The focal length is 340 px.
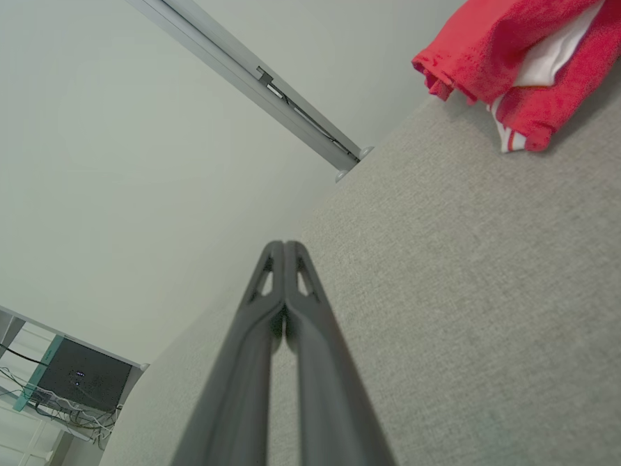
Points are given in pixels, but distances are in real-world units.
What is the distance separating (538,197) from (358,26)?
507 millimetres

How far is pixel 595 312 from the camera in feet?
0.491

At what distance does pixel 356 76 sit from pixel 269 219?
1.191 feet

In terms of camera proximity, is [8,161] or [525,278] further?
[8,161]

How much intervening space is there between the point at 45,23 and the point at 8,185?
400 mm

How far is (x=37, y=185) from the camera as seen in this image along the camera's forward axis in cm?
73.9

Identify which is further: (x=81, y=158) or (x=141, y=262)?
(x=141, y=262)

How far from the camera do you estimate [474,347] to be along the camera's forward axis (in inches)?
7.09

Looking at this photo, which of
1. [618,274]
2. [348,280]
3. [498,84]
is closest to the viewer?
[618,274]

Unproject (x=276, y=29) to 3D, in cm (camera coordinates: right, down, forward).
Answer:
(-5.8, -35.1, 57.8)

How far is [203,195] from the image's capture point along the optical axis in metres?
0.767

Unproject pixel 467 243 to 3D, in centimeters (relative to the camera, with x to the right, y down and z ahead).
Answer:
(9.8, 0.6, 21.9)

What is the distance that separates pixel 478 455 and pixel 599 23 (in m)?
0.232

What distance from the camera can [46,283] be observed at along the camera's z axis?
0.926 metres

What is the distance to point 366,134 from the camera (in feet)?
2.288

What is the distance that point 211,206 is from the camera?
0.784m

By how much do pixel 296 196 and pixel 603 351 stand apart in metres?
0.664

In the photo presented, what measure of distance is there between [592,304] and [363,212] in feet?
0.666

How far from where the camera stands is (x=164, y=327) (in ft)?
3.435

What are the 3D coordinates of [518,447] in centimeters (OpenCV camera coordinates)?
(8.7, 9.0, 14.5)

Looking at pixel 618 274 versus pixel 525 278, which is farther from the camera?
pixel 525 278

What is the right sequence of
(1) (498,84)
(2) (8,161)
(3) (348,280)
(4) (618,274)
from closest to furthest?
(4) (618,274)
(1) (498,84)
(3) (348,280)
(2) (8,161)

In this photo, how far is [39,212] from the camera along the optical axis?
0.783m
